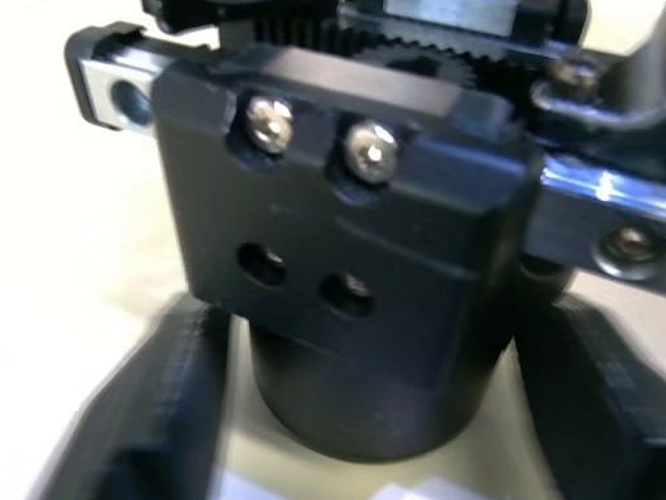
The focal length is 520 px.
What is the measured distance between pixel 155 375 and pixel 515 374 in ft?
0.194

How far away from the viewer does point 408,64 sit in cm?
6.8

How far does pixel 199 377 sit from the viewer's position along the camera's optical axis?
0.068 metres

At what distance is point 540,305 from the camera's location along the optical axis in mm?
74

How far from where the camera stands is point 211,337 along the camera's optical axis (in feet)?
0.242

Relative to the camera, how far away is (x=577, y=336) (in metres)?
0.070

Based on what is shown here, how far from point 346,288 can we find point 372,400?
2.3 cm

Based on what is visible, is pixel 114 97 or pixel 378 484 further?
pixel 378 484

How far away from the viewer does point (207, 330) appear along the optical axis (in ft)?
0.242

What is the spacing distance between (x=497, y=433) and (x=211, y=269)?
2.39 inches

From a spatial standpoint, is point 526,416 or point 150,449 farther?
point 526,416

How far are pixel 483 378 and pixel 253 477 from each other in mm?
42

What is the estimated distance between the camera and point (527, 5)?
0.067 meters

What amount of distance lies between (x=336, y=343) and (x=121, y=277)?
0.070 meters

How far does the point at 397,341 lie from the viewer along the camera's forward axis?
2.32 inches

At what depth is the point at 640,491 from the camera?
6.0cm

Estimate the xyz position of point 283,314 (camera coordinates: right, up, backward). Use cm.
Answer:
(-0.6, -0.8, -6.4)

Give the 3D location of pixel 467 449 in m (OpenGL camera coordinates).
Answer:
(0.024, -0.035, -0.090)

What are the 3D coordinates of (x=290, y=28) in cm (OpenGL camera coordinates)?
(-0.6, 3.1, -7.2)

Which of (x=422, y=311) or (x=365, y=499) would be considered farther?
(x=365, y=499)
